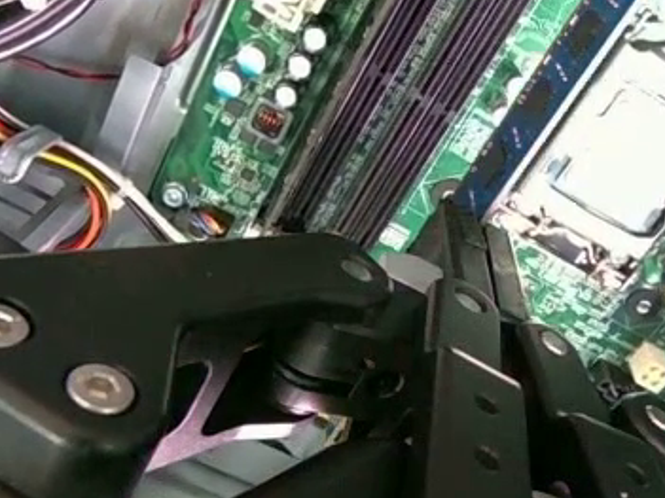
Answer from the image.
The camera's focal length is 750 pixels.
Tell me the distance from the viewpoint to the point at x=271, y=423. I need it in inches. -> Around 4 inches.
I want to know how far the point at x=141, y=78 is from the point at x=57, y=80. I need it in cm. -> 3 centimeters or so.
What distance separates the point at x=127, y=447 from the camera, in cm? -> It's roughly 7 centimeters from the lens.
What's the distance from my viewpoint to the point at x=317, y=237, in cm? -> Maybe 12 centimeters.
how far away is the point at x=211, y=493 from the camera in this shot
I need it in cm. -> I'd estimate 30 centimeters.
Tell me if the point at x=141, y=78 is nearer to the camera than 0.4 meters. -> yes
